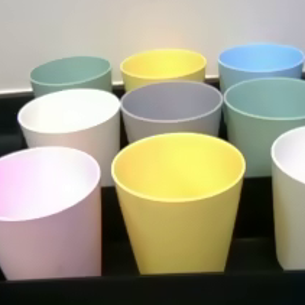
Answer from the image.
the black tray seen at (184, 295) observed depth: 0.259 metres.
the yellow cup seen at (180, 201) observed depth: 0.233 metres.
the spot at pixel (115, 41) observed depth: 0.469 metres.
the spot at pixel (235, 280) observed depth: 0.252 metres.
